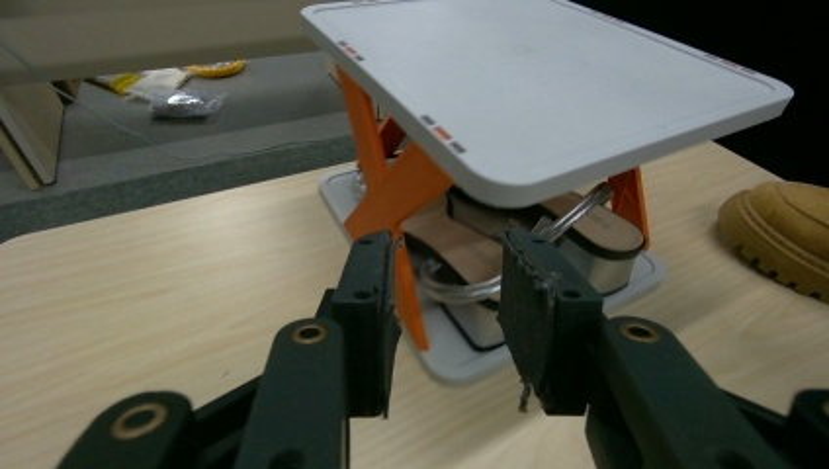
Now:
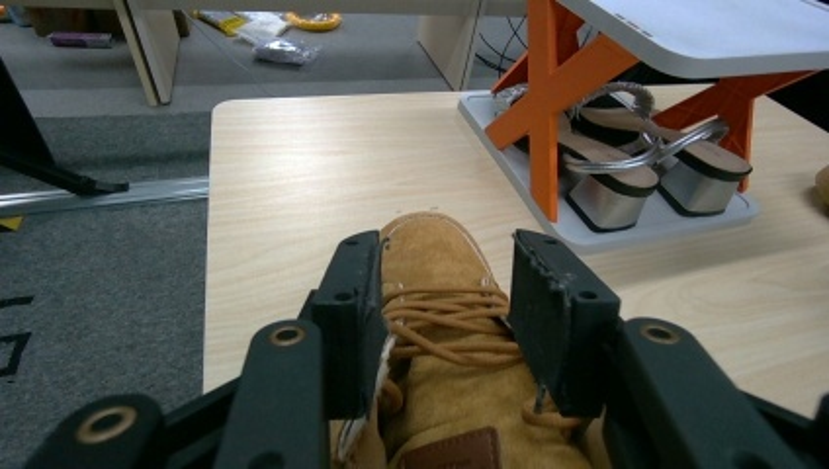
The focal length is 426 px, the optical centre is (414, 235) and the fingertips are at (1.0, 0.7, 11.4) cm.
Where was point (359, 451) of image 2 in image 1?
out of view
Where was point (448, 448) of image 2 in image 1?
out of view
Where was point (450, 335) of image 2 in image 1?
out of view
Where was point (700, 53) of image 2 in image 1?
[525, 175]
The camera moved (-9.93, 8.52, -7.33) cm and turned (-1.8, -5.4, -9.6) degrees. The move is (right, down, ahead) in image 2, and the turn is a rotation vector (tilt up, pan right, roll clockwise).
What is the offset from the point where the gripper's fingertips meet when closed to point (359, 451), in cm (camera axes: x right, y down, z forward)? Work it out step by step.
Same point in image 1: out of view, so can't triangulate
Depth ≈ 15.4 cm
Right of the camera = (x − centre x) × depth / focal length = (359 − 414) × 15.4 / 426 = -2.0 cm
Down from the camera = (y − centre y) × depth / focal length = (451 − 235) × 15.4 / 426 = 7.8 cm
From the fingertips = (right, down, depth) − fingertips = (-2.0, 7.8, 15.4) − (1.0, 0.7, 11.4) = (-3.0, 7.1, 4.0) cm
Between the fingers? no
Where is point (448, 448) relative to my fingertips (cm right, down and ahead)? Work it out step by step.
Same point in image 1: out of view, so can't triangulate
Depth ≈ 14.9 cm
Right of the camera = (x − centre x) × depth / focal length = (448 − 414) × 14.9 / 426 = 1.2 cm
Down from the camera = (y − centre y) × depth / focal length = (448 − 235) × 14.9 / 426 = 7.5 cm
From the fingertips = (right, down, depth) − fingertips = (1.2, 7.5, 14.9) − (1.0, 0.7, 11.4) = (0.2, 6.8, 3.5) cm
Between the fingers? no
